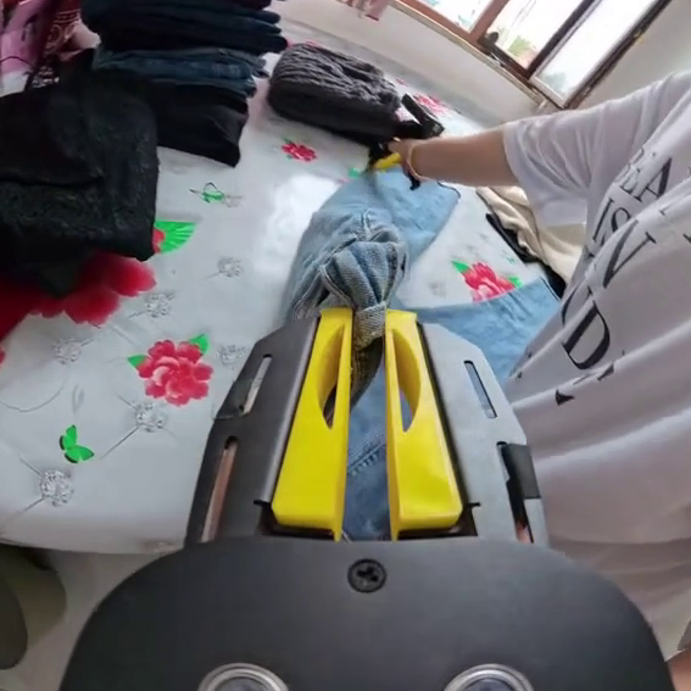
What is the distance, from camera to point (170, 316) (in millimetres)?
351

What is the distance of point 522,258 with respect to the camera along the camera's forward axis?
845mm

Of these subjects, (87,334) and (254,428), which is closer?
(254,428)

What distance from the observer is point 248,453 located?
0.07 m

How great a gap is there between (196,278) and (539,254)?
0.94 meters

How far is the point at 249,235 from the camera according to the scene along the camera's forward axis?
46.3 cm

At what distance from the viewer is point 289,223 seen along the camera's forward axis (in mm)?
514

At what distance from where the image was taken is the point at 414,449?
7.6 centimetres

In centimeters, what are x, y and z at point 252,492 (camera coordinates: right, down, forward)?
(-2.0, 3.1, 6.8)

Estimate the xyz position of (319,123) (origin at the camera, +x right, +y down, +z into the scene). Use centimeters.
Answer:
(-7.0, -51.9, 70.1)

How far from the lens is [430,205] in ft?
2.44

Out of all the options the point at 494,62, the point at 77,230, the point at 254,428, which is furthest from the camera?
the point at 494,62

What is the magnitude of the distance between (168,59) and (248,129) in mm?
228

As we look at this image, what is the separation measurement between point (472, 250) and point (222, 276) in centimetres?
57.5

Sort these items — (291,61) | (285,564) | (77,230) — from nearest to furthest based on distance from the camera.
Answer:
(285,564), (77,230), (291,61)

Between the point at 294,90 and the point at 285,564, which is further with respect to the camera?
the point at 294,90

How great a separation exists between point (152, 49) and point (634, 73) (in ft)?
7.51

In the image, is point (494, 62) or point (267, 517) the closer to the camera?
point (267, 517)

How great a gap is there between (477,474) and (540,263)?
3.369 ft

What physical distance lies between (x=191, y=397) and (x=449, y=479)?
0.30 m

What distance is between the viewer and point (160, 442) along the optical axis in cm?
28.3

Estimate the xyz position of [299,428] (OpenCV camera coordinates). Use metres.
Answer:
(-0.011, 0.020, 0.081)

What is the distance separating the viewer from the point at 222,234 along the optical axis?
439mm
